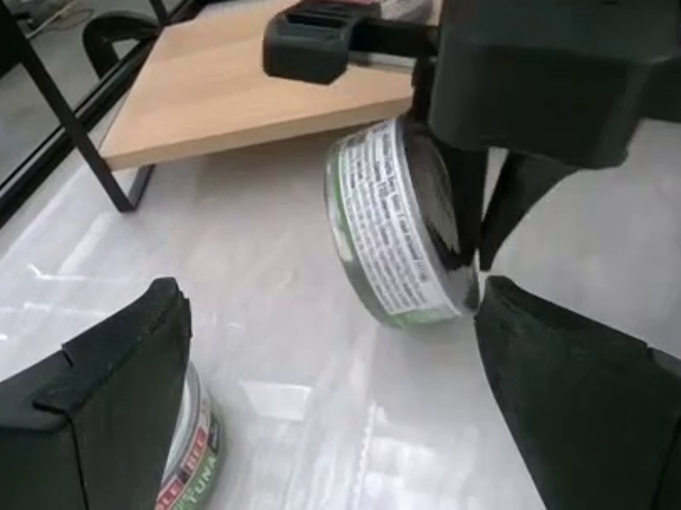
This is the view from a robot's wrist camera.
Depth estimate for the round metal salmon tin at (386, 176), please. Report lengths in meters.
Roughly 0.181 m

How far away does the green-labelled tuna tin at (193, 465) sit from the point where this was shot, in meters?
Roughly 0.201 m

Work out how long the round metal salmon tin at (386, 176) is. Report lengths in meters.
Roughly 0.073 m

